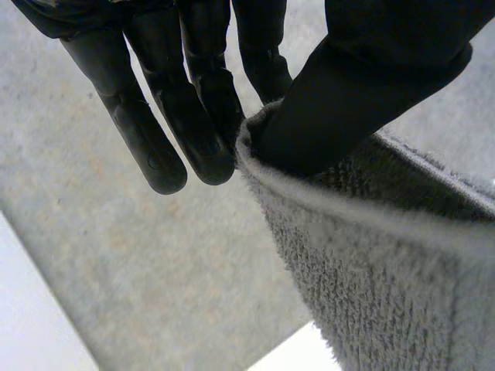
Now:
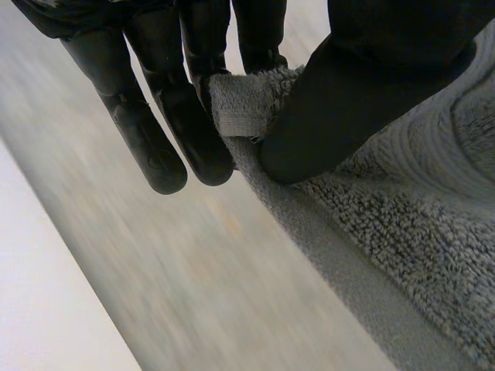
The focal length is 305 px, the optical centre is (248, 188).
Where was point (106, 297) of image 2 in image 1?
[37, 259]
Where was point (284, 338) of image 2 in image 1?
[178, 294]
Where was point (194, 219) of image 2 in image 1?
[116, 202]
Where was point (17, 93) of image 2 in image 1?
out of view
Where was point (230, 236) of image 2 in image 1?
[144, 217]
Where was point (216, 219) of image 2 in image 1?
[134, 203]
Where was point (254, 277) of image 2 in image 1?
[160, 250]
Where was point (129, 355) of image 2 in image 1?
[55, 303]
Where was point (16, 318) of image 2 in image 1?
out of view
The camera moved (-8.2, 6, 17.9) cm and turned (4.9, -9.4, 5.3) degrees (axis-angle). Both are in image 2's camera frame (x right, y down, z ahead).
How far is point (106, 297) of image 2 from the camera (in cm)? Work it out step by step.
In image 1: (37, 259)
Lens distortion: small
Without the rotation = (37, 259) rotated by (-4.9, 9.4, -5.3) degrees = (108, 295)
Shift in x = 108 - 106 = 2 px, too small to triangulate
Depth ~ 54.1 cm
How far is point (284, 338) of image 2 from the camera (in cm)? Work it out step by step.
In image 1: (178, 294)
Lens distortion: small
Without the rotation = (178, 294) rotated by (-4.9, 9.4, -5.3) degrees = (239, 325)
Shift in x = 239 - 284 = -45 px
Pixels from centre = 239 - 248 = -9 px
Depth = (focal length * move right - pixels from centre * move ahead) / shift = (305 * (-8.2) - (-9) * 17.9) / (-45) = (-2501 - (-161.1)) / (-45) = -2339.9 / (-45) = 52.0 cm
